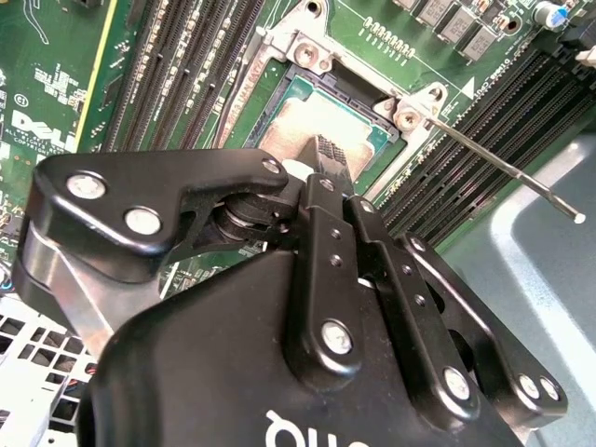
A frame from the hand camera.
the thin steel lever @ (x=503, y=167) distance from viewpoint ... 112 millimetres
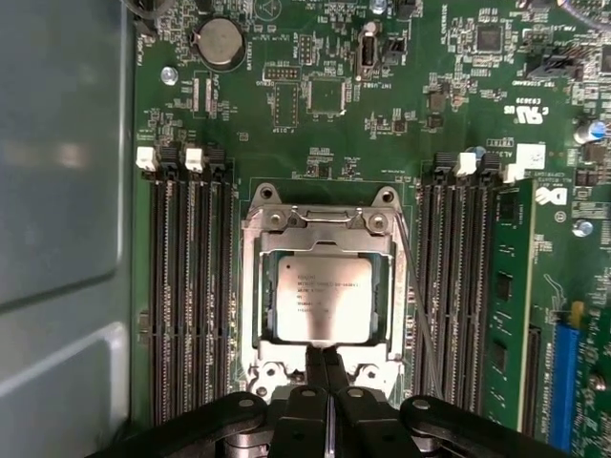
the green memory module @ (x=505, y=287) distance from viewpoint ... 162 millimetres
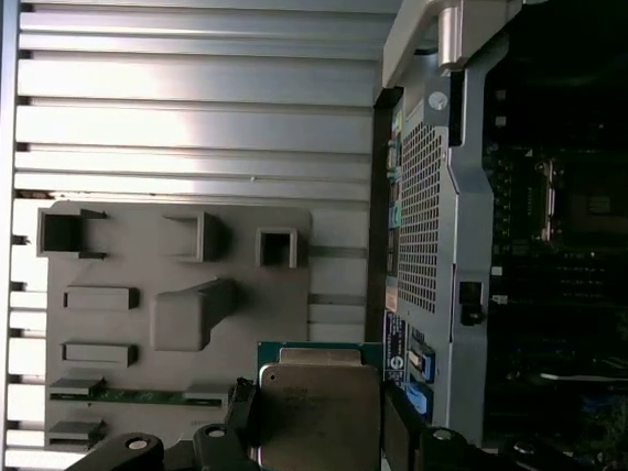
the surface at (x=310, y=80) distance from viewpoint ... 369 millimetres
